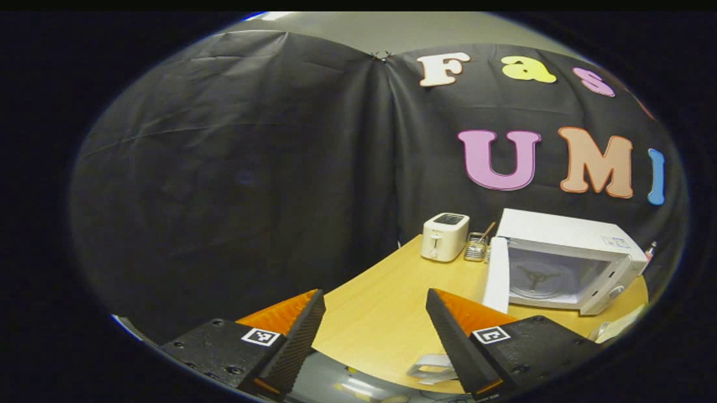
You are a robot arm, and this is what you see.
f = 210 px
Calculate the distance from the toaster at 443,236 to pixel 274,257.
around 0.564m

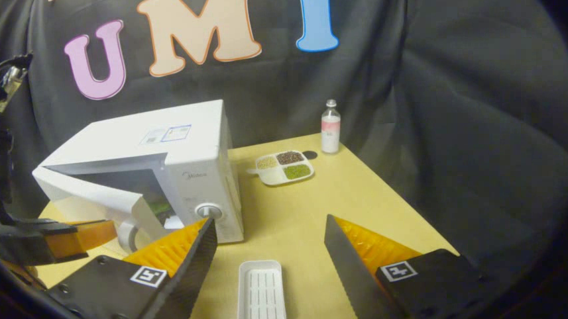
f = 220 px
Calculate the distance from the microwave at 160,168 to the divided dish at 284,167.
around 0.380m

